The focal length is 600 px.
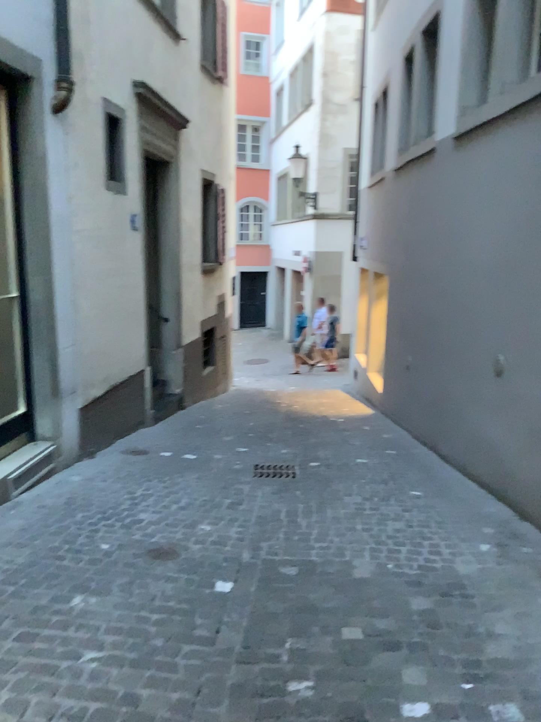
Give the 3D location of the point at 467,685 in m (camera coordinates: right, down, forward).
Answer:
(0.71, 1.19, 2.14)

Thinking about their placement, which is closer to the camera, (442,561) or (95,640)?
(95,640)

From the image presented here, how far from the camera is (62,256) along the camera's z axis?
457cm

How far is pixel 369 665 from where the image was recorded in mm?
2268

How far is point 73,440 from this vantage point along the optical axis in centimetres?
483

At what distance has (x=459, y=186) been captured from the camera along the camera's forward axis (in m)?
4.98

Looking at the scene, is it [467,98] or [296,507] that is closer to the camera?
[296,507]

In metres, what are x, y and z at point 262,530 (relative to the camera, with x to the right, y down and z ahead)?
(-0.05, 1.10, 3.70)

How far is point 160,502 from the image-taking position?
411 cm

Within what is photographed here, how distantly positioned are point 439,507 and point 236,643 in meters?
2.18

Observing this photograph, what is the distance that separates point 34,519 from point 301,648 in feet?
6.61

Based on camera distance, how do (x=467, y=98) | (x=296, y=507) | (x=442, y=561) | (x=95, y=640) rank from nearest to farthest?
1. (x=95, y=640)
2. (x=442, y=561)
3. (x=296, y=507)
4. (x=467, y=98)

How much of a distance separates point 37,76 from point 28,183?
742mm

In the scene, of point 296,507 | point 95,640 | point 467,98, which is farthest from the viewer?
point 467,98

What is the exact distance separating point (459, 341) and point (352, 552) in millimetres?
2329

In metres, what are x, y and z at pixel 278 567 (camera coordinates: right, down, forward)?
(0.05, 1.13, 3.16)

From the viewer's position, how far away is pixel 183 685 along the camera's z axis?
2.13 metres

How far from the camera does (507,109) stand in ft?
13.6

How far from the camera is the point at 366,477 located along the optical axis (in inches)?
194

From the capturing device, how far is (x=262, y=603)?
2.75 m

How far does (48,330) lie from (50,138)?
1.41 meters

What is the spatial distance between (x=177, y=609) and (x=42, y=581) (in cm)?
69
